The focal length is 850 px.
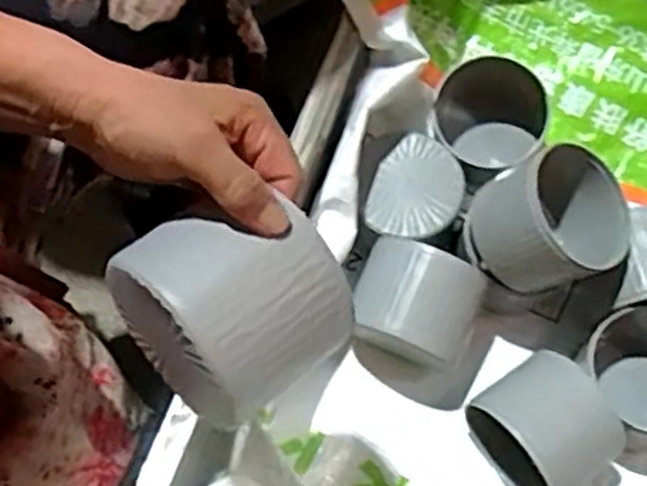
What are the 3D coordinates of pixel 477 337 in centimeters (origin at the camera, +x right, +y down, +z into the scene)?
(14.3, 8.8, 78.4)

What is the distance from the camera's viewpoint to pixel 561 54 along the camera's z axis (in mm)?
839

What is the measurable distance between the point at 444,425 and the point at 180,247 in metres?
0.41

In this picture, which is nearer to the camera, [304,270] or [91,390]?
[304,270]

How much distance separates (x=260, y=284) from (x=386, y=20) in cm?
39.3

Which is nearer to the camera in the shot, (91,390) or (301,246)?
(301,246)

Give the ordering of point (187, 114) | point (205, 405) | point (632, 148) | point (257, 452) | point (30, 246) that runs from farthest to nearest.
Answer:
1. point (632, 148)
2. point (257, 452)
3. point (30, 246)
4. point (205, 405)
5. point (187, 114)

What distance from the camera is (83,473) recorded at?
0.52 meters

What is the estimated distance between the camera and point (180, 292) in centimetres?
39.2

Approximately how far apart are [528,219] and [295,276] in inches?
11.82

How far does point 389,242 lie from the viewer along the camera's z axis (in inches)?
28.10

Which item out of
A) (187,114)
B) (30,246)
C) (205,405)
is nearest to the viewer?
(187,114)

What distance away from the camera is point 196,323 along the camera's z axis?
0.38 metres

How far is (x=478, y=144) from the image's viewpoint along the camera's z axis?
2.842 feet

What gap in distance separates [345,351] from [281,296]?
0.37 metres

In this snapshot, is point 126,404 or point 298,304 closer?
point 298,304

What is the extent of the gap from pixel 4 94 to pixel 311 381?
430 millimetres

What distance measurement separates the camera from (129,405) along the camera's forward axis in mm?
590

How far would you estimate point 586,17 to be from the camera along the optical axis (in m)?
0.83

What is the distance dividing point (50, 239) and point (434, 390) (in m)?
0.35

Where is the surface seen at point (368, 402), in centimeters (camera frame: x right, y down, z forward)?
(4.0, 14.3, 75.5)

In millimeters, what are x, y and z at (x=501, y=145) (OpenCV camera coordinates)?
(183, -100, 864)

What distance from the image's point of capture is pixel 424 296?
68.6cm
